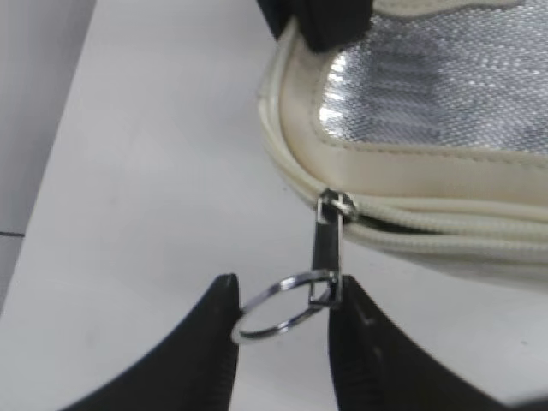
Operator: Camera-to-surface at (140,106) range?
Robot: roughly 336 mm
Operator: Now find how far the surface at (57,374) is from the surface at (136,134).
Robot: roughly 189 mm
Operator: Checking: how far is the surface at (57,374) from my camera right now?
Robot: roughly 316 mm
